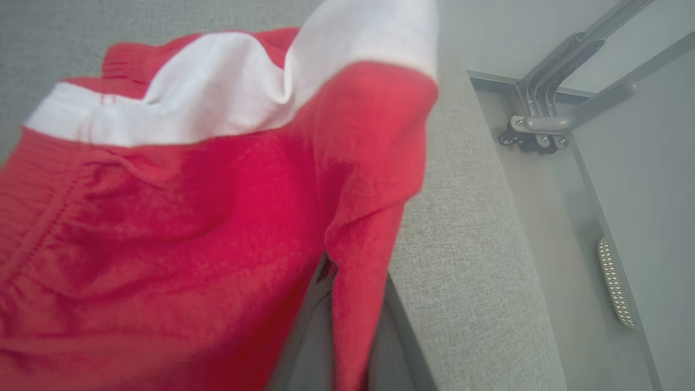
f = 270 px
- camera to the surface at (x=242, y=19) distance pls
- The surface at (x=242, y=19) lies at roughly 173mm from the camera.
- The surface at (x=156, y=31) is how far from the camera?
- Seen from the camera, the surface at (x=156, y=31) lies at a depth of 148mm.
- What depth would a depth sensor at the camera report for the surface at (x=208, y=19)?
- From the viewpoint of this photo, the surface at (x=208, y=19) is 163mm away.
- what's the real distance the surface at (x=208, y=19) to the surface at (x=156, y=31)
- The direct distance between the surface at (x=208, y=19) and the surface at (x=156, y=31) works out to 31mm.
